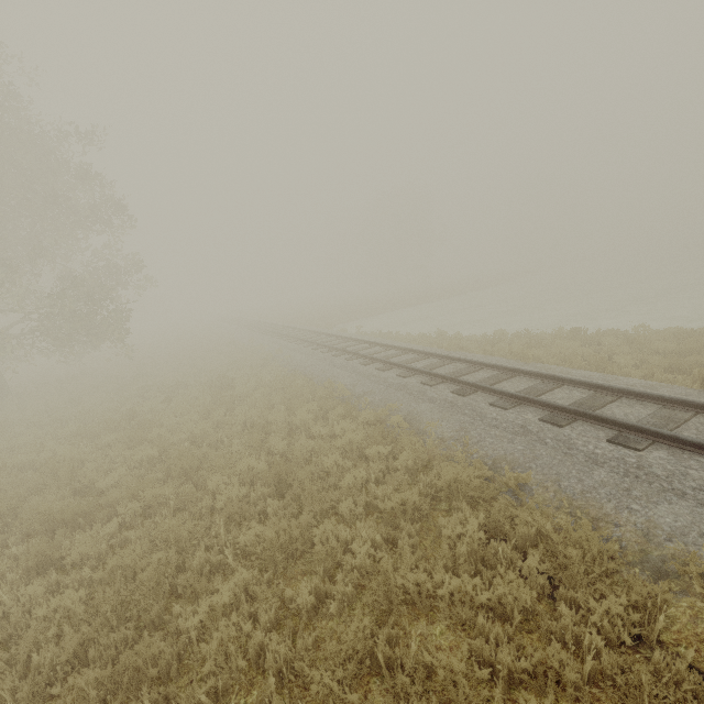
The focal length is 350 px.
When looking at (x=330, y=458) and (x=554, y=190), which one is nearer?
(x=330, y=458)

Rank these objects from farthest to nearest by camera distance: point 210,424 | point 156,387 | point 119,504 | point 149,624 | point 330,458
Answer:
point 156,387 > point 210,424 > point 119,504 > point 330,458 > point 149,624

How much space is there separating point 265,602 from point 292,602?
0.35 meters

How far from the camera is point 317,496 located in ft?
19.7

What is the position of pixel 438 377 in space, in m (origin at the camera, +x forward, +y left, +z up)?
(10.14, -2.49, -0.74)

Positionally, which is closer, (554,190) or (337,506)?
(337,506)

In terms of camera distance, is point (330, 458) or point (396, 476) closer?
point (396, 476)

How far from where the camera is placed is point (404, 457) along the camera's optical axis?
698 centimetres

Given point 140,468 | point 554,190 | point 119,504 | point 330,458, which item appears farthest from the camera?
point 554,190

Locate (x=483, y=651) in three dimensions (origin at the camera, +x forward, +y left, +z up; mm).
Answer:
(3424, -1279, -2916)

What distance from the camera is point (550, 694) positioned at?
3021mm

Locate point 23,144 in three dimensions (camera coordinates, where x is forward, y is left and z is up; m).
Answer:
(16.53, 15.42, 9.74)

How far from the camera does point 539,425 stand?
22.3 ft

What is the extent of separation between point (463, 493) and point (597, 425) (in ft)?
9.42

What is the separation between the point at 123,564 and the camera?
16.4 feet

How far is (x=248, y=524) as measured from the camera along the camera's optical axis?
5.42 metres

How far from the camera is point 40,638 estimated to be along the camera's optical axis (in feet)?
13.9

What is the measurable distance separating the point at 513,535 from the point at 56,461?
11.0 meters

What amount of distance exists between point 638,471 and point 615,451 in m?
0.48

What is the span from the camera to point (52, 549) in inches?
227

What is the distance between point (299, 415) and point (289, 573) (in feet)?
14.7

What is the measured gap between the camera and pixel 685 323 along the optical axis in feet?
52.1

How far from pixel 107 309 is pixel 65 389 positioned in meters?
4.61
